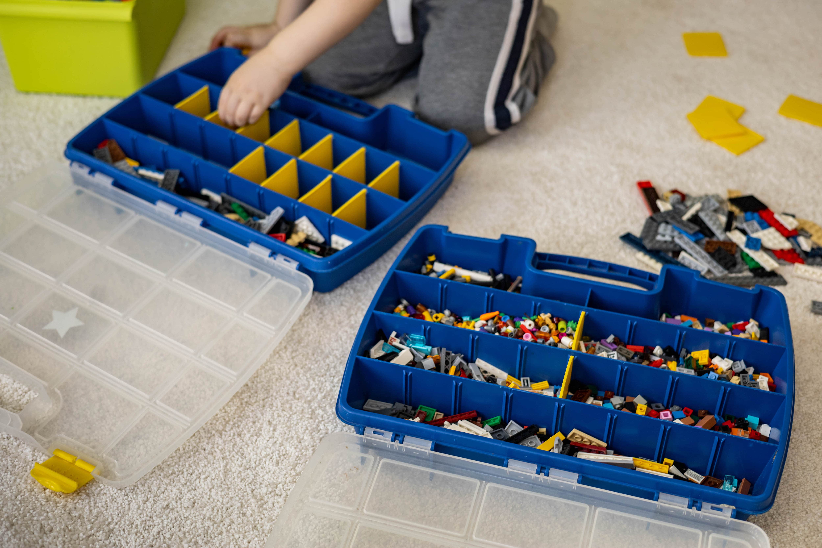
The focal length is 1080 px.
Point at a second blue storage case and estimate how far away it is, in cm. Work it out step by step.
Location: (316, 124)
Opposite edges: (82, 131), (444, 190)
Apparent span = √((444 − 82)² + (190 − 131)²) = 367 px
Actual span ≈ 36.6 cm
Depth = focal length × actual span / apparent span = 1080 × 36.6 / 367 = 107.7 cm
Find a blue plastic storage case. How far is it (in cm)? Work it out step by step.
Location: (586, 367)
Opposite edges: (362, 324), (790, 410)
Apparent span = √((790 − 362)² + (410 − 324)²) = 437 px
Actual span ≈ 35.9 cm
Depth = focal length × actual span / apparent span = 1080 × 35.9 / 437 = 88.7 cm
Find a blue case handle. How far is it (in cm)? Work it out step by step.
Location: (596, 269)
Opposite edges: (533, 259), (658, 278)
Apparent span = √((658 − 533)² + (278 − 259)²) = 126 px
Actual span ≈ 11.3 cm
Depth = focal length × actual span / apparent span = 1080 × 11.3 / 126 = 96.9 cm
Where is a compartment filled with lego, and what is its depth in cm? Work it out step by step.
Location: (540, 430)
Opposite edges: (349, 390), (764, 472)
Apparent span = √((764 − 349)² + (472 − 390)²) = 423 px
Actual span ≈ 33.8 cm
Depth = focal length × actual span / apparent span = 1080 × 33.8 / 423 = 86.3 cm
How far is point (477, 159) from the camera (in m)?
1.17
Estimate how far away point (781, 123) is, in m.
1.23
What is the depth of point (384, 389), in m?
0.90
